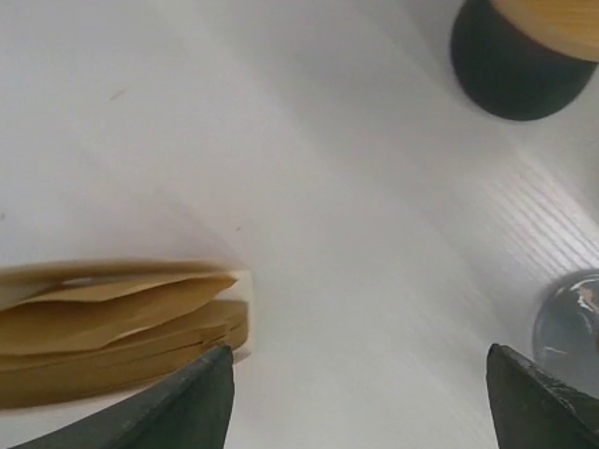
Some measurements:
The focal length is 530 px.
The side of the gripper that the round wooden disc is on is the right.
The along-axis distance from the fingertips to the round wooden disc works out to 0.123 m.
